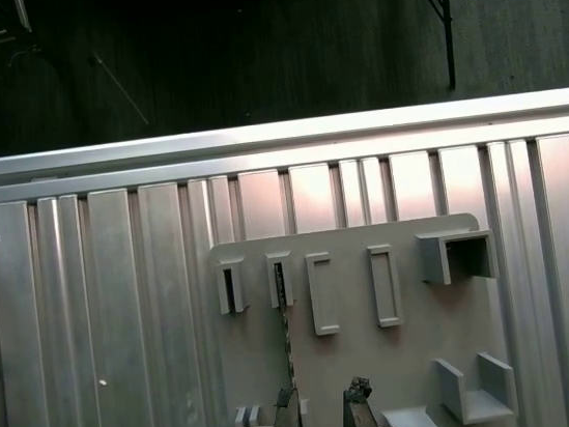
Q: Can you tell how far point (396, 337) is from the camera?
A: roughly 306 millimetres
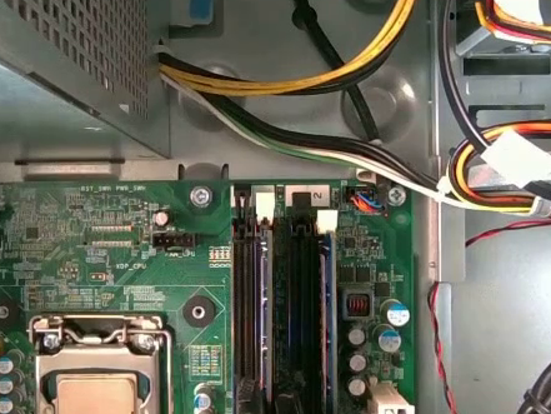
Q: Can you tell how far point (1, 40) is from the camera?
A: roughly 61 millimetres
